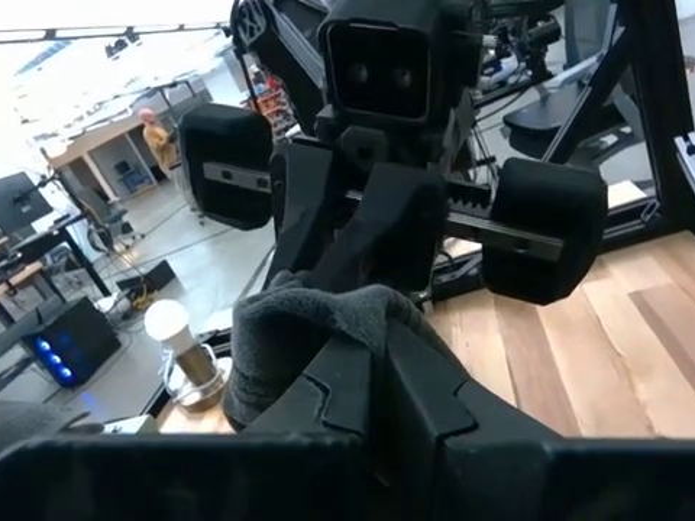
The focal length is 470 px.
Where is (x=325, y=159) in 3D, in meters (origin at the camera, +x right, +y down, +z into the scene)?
(-0.010, -0.043, 0.201)

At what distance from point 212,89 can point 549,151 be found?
17.972 ft

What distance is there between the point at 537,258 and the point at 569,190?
0.111 ft

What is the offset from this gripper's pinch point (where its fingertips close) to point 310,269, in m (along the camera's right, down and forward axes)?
(-0.021, -0.016, 0.067)

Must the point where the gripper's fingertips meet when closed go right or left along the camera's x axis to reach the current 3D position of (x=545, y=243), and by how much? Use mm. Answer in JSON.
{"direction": "right", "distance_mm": 73}

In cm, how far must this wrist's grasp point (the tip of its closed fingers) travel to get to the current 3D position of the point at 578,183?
11.9

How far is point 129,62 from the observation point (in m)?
4.833

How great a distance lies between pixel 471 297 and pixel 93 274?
15.049 feet

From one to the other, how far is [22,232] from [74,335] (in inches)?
41.16

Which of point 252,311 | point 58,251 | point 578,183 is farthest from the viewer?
point 58,251

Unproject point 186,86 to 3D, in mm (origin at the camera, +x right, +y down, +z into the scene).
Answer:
(-1827, -1969, 5238)

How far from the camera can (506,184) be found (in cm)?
18.9

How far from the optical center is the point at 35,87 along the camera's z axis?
427.0cm

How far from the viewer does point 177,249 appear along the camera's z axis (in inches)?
214.29

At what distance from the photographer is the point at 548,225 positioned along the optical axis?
0.190 meters

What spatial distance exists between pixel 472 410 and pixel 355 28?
0.169 m

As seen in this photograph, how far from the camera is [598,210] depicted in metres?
0.178

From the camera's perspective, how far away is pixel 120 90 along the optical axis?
4852 millimetres

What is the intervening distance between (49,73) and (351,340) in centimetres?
539.7

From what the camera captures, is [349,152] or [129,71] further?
[129,71]

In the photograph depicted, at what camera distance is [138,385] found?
9.729 ft

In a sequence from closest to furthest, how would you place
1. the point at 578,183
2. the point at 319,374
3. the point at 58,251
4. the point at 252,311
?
the point at 319,374, the point at 252,311, the point at 578,183, the point at 58,251

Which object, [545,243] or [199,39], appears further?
[199,39]

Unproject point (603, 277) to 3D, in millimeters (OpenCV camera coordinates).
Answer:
(296, 19, 549)

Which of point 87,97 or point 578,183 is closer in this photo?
point 578,183

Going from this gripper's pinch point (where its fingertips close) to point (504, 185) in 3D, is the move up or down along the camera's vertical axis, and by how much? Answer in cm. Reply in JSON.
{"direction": "up", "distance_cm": 5.0}

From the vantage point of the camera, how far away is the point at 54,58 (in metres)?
4.325
